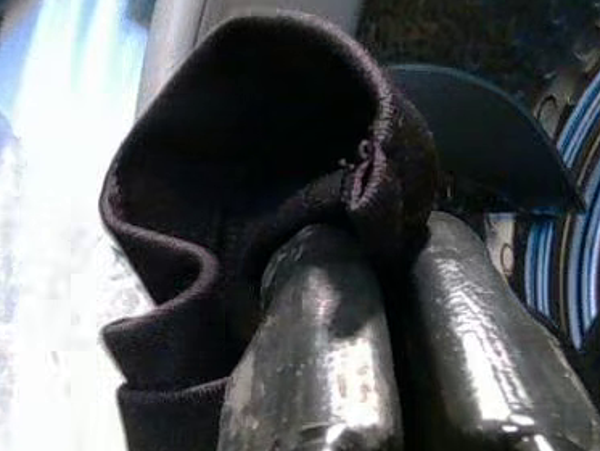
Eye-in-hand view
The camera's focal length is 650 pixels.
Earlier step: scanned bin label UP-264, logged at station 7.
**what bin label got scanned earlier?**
UP-264

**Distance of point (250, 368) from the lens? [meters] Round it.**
0.06

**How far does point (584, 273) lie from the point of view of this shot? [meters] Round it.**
0.65

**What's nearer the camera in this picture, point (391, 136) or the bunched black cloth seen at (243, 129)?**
point (391, 136)

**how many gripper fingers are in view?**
There are two gripper fingers in view.

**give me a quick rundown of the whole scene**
Two shiny, dark gripper fingers come up from the bottom edge, right against a dark fabric item with a folded, open rim. The left side is very bright and washed out. On the right there's a dark curved shape and some blue and white curved stripes.

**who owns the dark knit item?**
can't tell from the photo

